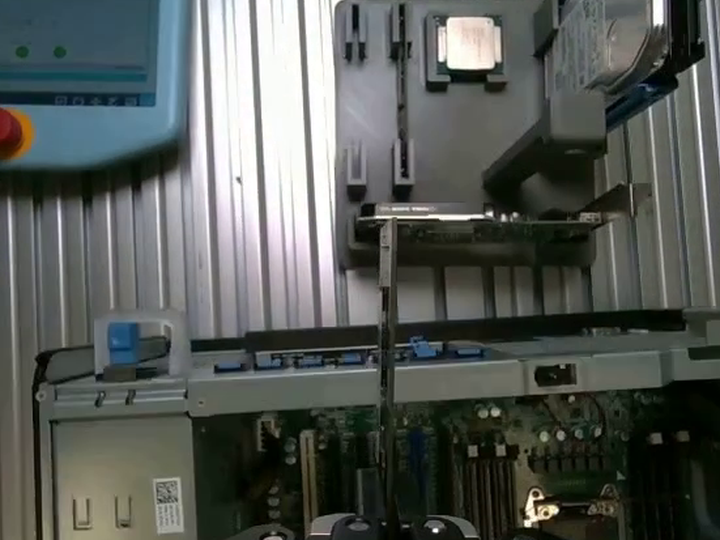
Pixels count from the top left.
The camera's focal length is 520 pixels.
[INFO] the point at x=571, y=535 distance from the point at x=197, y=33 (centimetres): 49.5
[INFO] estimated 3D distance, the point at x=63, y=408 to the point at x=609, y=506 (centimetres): 37.9
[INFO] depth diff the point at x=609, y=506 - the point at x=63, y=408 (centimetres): 15.3
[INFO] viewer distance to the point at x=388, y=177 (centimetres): 41.3
